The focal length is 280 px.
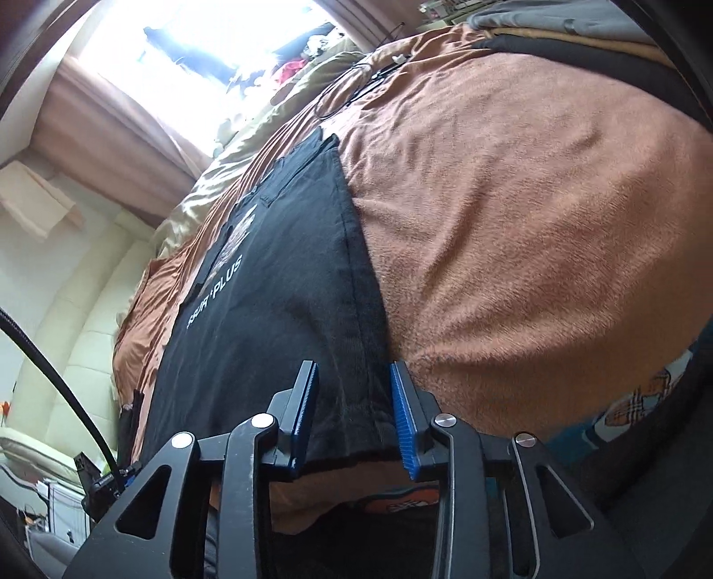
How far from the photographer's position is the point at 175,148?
125.1cm

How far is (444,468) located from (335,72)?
52.89 inches

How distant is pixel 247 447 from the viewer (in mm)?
69

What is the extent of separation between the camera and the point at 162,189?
1420 millimetres

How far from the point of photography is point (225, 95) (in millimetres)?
1427

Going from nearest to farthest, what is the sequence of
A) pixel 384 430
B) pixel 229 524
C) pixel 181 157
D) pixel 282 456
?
pixel 229 524 < pixel 282 456 < pixel 384 430 < pixel 181 157

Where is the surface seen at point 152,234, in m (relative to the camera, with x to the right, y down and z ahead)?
(-1.400, -0.446, 1.564)

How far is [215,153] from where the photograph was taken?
55.16 inches

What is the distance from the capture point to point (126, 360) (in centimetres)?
78.6

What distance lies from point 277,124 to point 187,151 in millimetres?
677

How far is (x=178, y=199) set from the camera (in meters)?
1.499

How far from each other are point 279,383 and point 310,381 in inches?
2.16

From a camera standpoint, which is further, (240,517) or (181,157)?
(181,157)

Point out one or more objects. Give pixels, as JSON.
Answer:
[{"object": "looped cable", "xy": [348, 84]}]

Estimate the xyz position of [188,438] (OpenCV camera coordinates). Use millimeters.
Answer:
(-52, 43, 69)

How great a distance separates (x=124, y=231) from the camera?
1.445m

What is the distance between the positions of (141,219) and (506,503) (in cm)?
220.4

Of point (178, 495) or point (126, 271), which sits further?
point (126, 271)
